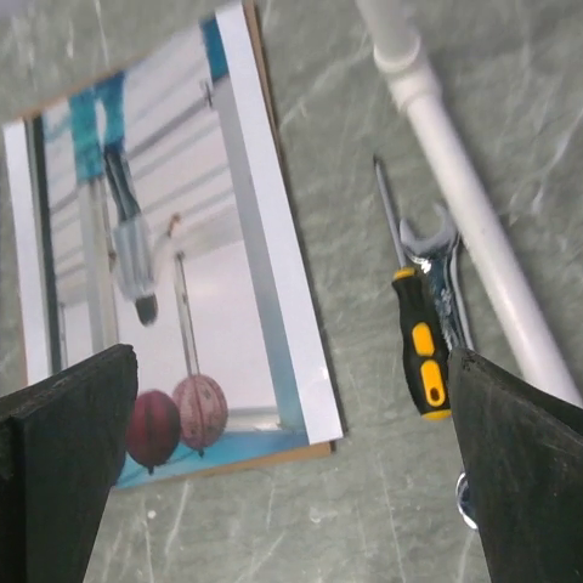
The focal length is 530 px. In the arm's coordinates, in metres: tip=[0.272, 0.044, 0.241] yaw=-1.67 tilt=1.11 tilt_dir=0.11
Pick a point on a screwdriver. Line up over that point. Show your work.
Screwdriver: at (426, 352)
Going straight down, the gripper lands at: (430, 377)
Offset right in the image ≈ -0.003 m
Offset up in the image ≈ 0.016 m
Image right, in the arm's axes = (cos(yaw), sin(yaw)) = (cos(-1.67), sin(-1.67)) = (-0.099, -0.995)
Image up, in the arm's axes = (-sin(yaw), cos(yaw)) = (0.995, -0.099)
Move = offset right × image right + offset up × image up = -0.003 × (-0.099, -0.995) + 0.016 × (0.995, -0.099) = (0.016, 0.001) m
New position = tip + move = (0.272, 0.044) + (0.016, 0.001) = (0.288, 0.045) m
Length of the move = √(0.016² + 0.001²) = 0.016 m
Lined up before the move (within 0.02 m)? 0.016 < 0.02, so yes
